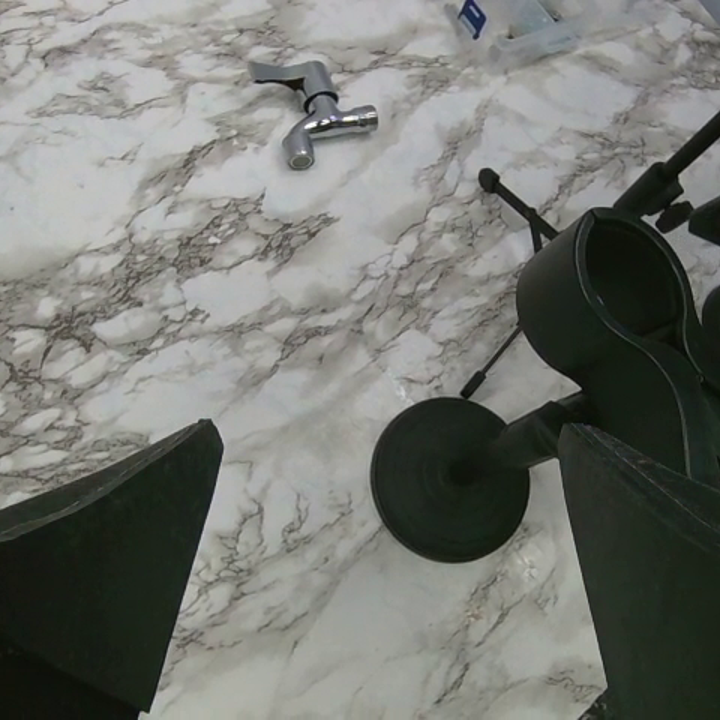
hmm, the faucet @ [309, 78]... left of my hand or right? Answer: Left.
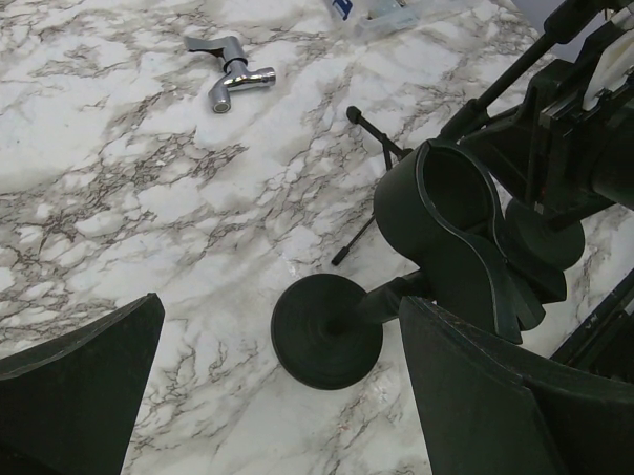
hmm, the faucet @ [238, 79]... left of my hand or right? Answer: Left.
